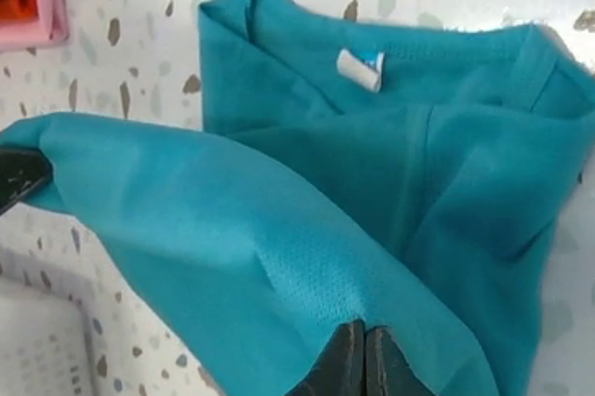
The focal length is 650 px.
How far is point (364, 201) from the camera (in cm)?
28.6
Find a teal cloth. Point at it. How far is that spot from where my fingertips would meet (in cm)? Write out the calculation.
Where the fingertips would meet: pixel (365, 337), depth ~ 14.9 cm
Teal cloth: pixel (396, 207), depth ~ 27.7 cm
Forward = object depth - fingertip depth = 27.7 - 14.9 = 12.8 cm
Right of the fingertips ~ 1.2 cm
Down from the fingertips ~ -4.0 cm
Straight-line distance = sqrt(forward**2 + right**2 + down**2) = sqrt(12.8**2 + 1.2**2 + (-4.0)**2) = 13.5 cm
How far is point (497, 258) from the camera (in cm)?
26.1
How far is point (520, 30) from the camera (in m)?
0.244
